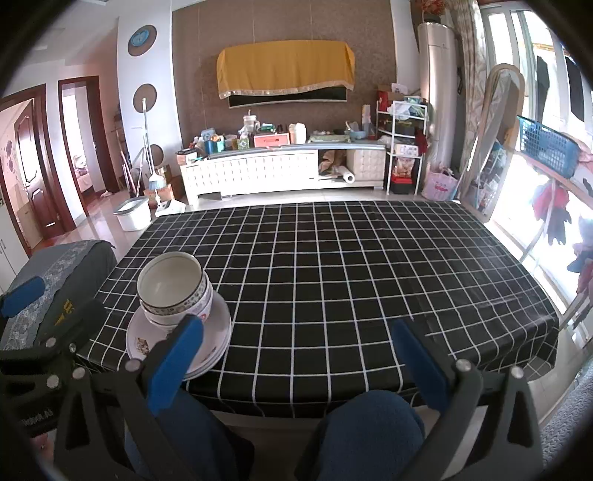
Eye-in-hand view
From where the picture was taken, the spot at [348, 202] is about 0.720 m away.
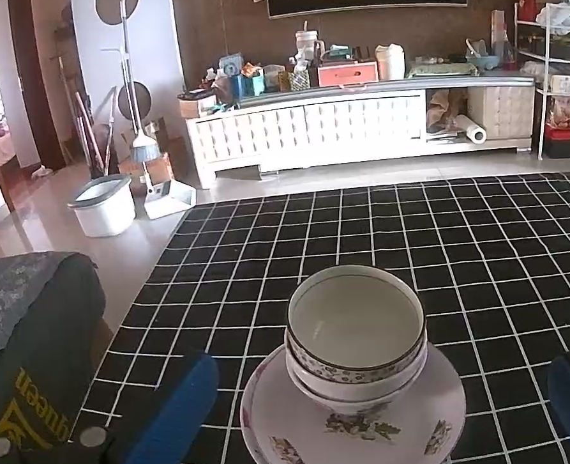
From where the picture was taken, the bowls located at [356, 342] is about 0.275 m away.
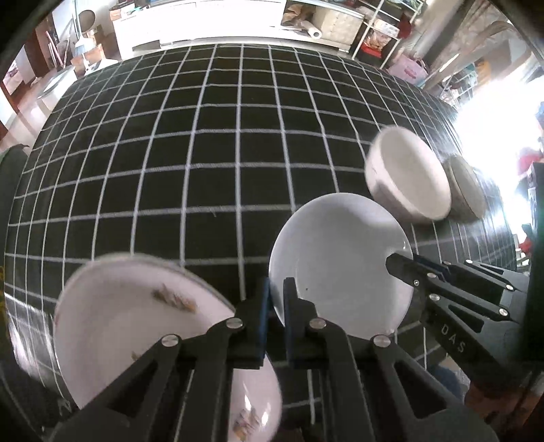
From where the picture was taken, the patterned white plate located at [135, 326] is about 0.131 m away.
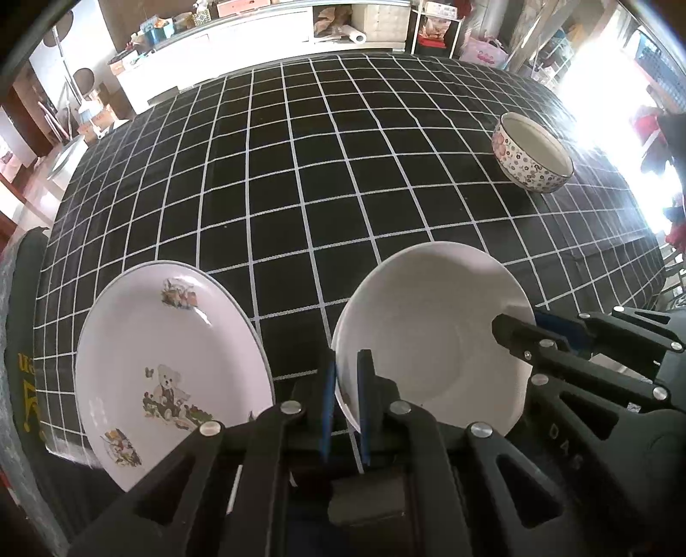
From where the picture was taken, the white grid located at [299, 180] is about 0.236 m away.
